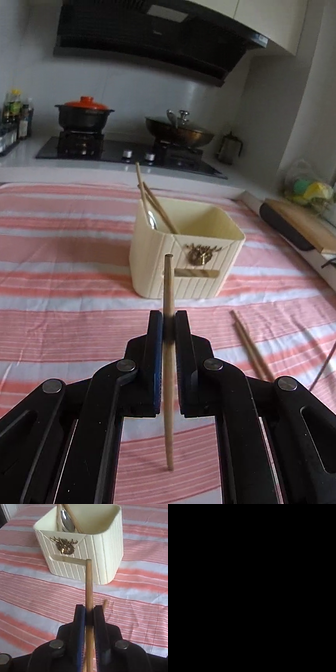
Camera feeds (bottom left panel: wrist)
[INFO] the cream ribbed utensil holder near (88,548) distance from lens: 29.8 cm
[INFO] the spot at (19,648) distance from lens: 29.7 cm
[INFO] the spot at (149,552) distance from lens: 39.5 cm
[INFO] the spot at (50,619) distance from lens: 33.1 cm
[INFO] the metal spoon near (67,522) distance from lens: 38.5 cm
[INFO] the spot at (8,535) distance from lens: 57.1 cm
